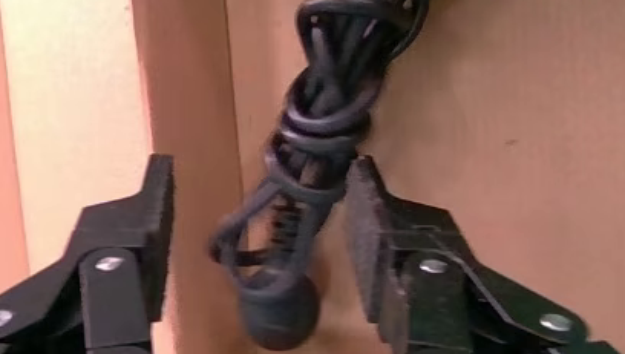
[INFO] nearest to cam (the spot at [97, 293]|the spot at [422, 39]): The spot at [97, 293]
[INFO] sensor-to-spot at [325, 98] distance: 0.234 meters
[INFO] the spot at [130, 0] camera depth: 0.267 meters
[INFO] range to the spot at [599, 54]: 0.242 meters
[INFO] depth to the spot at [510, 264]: 0.267 meters
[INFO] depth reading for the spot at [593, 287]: 0.255 meters
